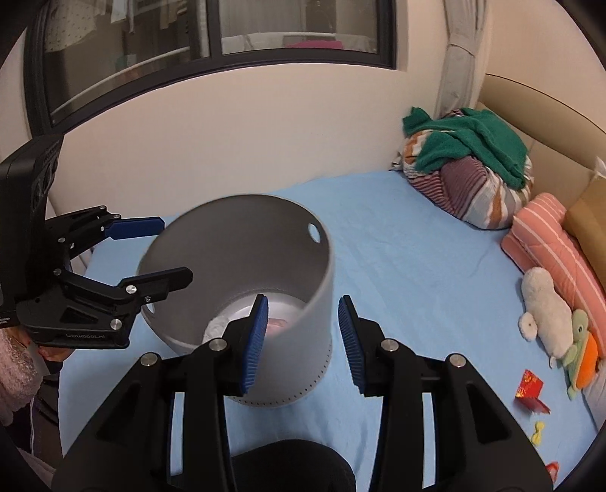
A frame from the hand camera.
- How far apart, point to point, are pixel 258,174 and pixel 308,237 (meters)? Tell me briefly.
- roughly 0.63 m
- What's the range from the camera to pixel 174,316 (meters)? Answer in a sentence.
- That's 0.28 m.
- Is pixel 139,78 nearer to the camera than pixel 112,291, or the other way round? Answer in a sentence.
- The nearer one is pixel 112,291.
- Determine whether pixel 308,237 is located at a distance greater than 0.2 m from the camera. Write 1 for yes and 0 for no.
- 1
- Find the depth of pixel 429,340. Report lengths in meters. Answer in a sentence.
- The depth is 0.41 m.
- What distance separates pixel 258,174 from the camera (meters)? Tell me briefly.
- Depth: 0.86 m.
- What depth would a depth sensor at the camera report for pixel 485,282 (meters)? Answer in a sentence.
- It's roughly 0.51 m from the lens.
